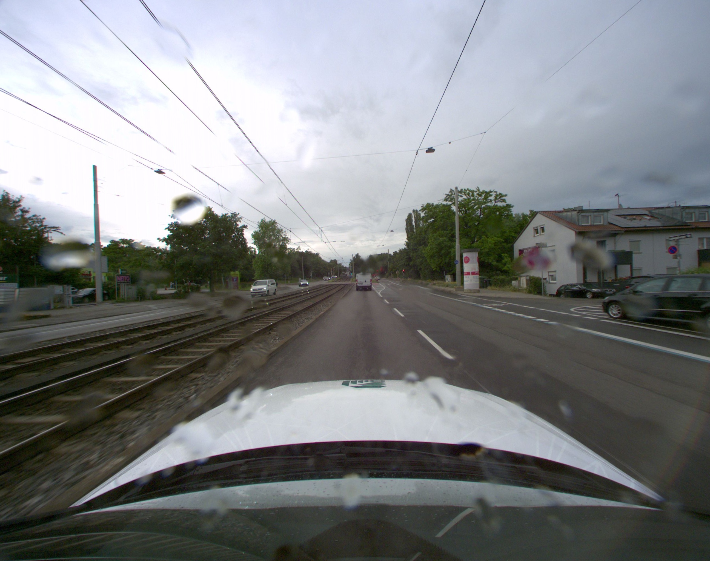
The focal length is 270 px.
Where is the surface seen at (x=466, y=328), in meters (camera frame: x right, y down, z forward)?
(3.34, 1.53, 8.36)

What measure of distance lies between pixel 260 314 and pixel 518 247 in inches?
1319

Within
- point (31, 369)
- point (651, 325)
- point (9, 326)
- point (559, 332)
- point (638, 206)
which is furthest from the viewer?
point (638, 206)

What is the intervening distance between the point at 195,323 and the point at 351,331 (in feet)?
21.2

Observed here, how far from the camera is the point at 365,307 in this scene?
15.4 metres

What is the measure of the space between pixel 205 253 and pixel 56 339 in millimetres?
29578

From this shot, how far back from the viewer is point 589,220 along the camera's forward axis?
1056 inches

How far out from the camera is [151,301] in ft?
92.3

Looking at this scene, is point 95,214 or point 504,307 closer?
point 504,307

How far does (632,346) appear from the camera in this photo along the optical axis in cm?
596

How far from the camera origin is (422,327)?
876 centimetres

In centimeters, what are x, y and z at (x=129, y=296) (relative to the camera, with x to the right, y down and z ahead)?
(-2427, 187, 2795)

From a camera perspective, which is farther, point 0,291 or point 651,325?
point 0,291

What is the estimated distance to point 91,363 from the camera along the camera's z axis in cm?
576

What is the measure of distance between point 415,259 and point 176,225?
44165 millimetres

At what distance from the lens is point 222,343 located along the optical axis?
764 cm

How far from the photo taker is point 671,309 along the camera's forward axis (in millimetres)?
7967

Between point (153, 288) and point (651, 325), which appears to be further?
point (153, 288)

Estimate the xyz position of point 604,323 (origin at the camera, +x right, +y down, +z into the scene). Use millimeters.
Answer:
(8145, 1458, 8832)

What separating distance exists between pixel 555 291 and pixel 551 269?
2.36 m

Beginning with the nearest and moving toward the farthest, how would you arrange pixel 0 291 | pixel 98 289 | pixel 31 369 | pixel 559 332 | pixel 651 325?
pixel 31 369, pixel 559 332, pixel 651 325, pixel 0 291, pixel 98 289

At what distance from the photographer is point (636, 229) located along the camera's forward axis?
25.1 m

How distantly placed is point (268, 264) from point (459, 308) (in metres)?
57.1
